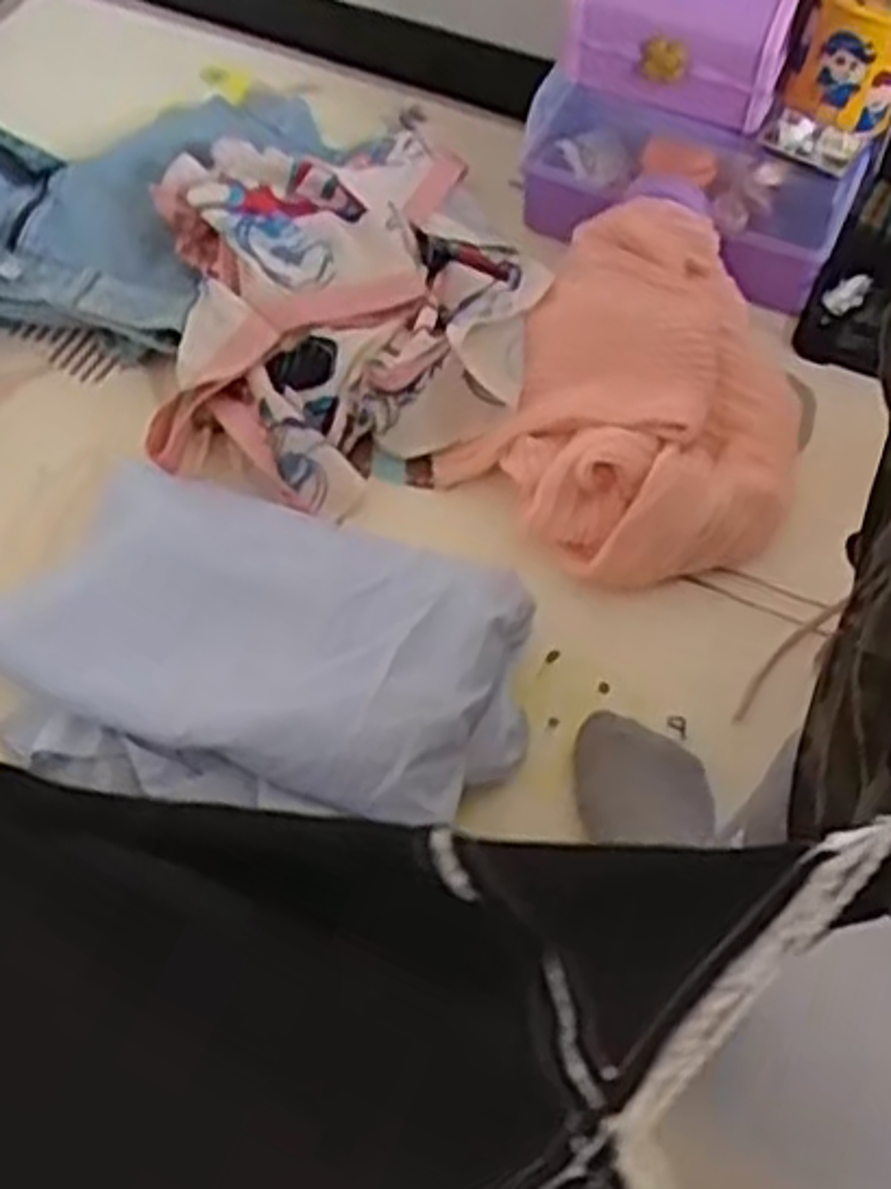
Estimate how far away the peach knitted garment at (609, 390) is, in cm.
92.6
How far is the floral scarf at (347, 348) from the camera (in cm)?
99.2
